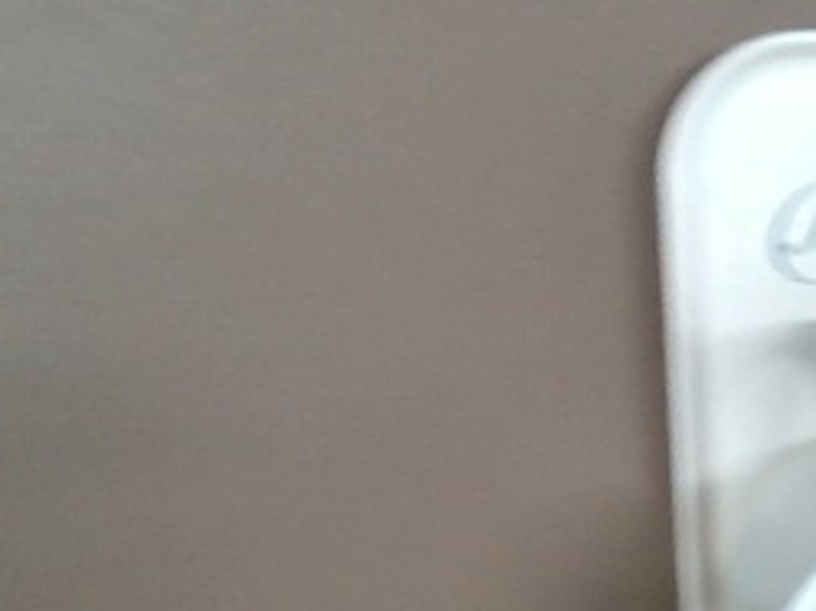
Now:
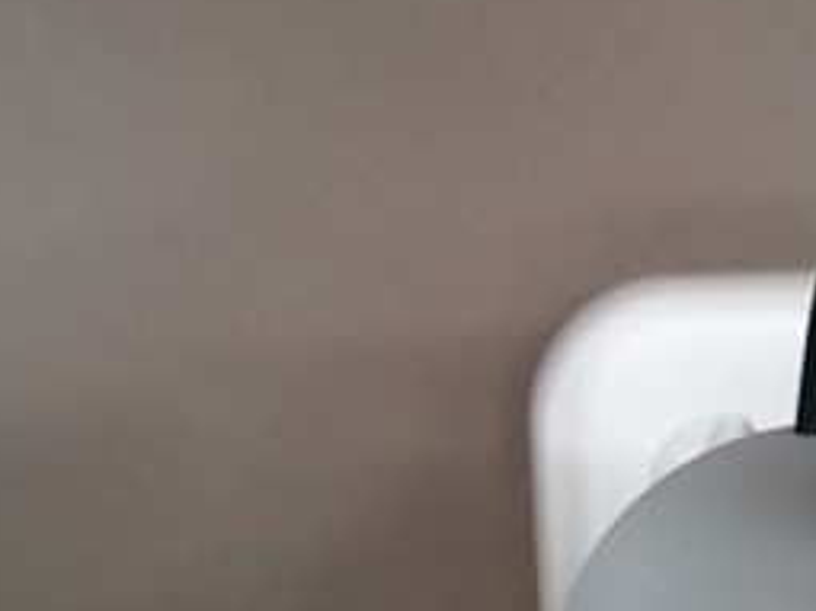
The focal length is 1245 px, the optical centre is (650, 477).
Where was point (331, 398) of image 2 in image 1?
[459, 164]
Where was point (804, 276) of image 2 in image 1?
out of view
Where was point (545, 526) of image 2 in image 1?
[669, 286]
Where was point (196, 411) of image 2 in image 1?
[330, 179]
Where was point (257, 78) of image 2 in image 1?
out of view
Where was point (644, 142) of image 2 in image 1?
out of view
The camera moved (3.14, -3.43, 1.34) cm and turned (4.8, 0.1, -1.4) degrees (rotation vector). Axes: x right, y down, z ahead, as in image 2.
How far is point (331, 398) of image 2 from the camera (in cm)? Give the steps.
In image 1: (459, 164)
Lens distortion: small
With the camera's turn undone = (459, 164) rotated by (-4.8, -0.1, 1.4) degrees = (466, 268)
Shift in x = 466 − 331 = 135 px
Pixels from centre = 466 − 650 = -184 px
Depth = (focal length × move right − pixels from centre × move ahead) ÷ shift = (1245 × 3.14 − (-184) × 1.34) ÷ 135 = (3909.3 − (-246.56)) ÷ 135 = 4155.86 ÷ 135 = 30.8 cm
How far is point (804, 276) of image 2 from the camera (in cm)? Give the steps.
In image 1: out of view, so can't triangulate
Depth by eye ≈ 31.1 cm
